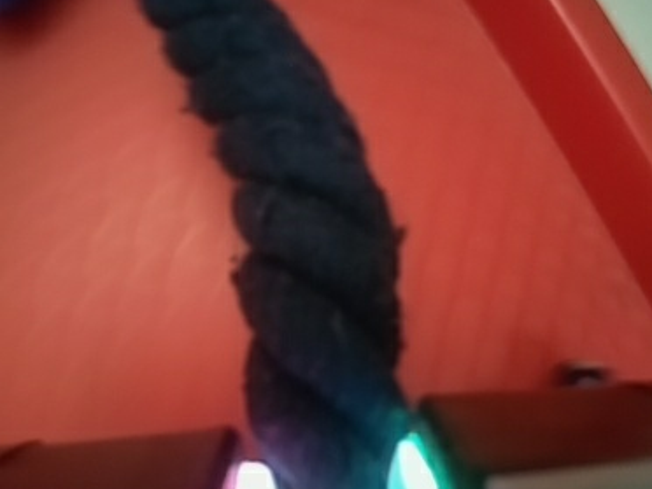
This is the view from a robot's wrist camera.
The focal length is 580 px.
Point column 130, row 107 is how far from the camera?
Approx. 13.0 centimeters
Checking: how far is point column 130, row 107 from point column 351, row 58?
Approx. 5.2 centimeters
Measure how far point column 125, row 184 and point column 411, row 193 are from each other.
Approx. 6.4 centimeters
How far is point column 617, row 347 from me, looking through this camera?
Approx. 13.7 centimeters
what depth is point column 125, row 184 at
Approx. 12.8 centimeters
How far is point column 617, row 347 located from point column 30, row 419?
Approx. 13.6 centimeters
